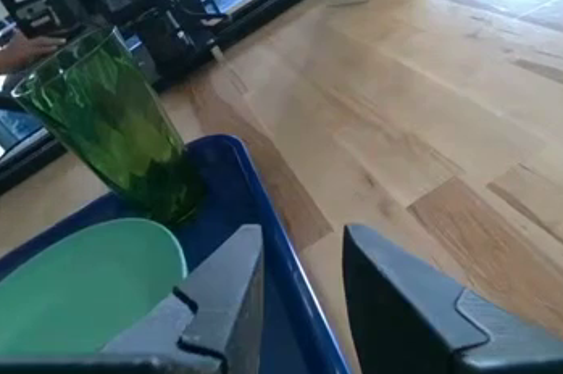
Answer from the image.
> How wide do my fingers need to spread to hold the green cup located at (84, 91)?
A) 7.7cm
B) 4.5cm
A
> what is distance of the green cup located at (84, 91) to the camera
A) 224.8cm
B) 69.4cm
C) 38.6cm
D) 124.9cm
C
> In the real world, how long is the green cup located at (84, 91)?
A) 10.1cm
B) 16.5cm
B
